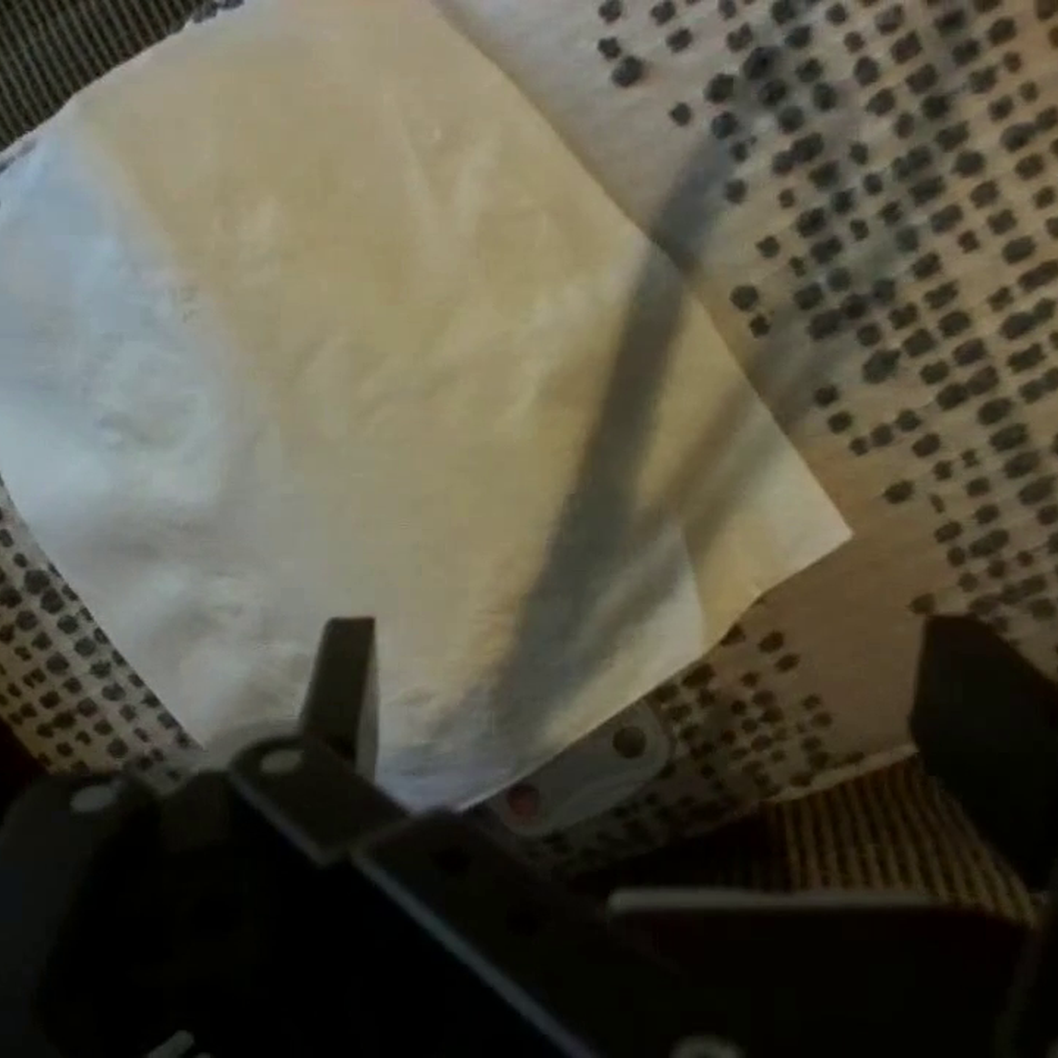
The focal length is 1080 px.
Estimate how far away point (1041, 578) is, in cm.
23.6
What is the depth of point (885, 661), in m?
0.250
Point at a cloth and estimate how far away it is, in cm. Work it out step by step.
Position in the image: (337, 299)
Edge pixels: (115, 73), (591, 730)
Apparent size = √((591 − 115)² + (730 − 73)²) = 811 px
Real size ≈ 18.5 cm
Depth = focal length × real size / apparent size = 1080 × 18.5 / 811 = 24.6 cm
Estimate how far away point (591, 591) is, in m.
0.234
